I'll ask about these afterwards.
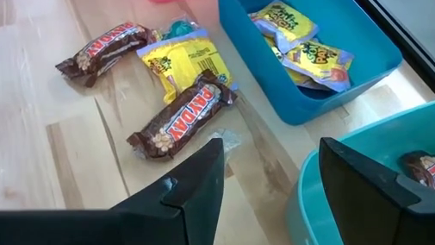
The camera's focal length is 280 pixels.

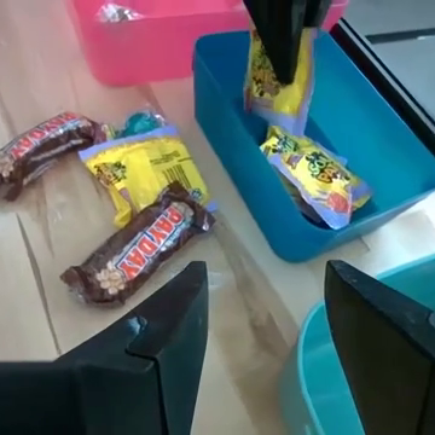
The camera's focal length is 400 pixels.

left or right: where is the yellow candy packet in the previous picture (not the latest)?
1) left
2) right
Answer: 2
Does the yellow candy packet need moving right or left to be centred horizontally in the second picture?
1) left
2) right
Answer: 2
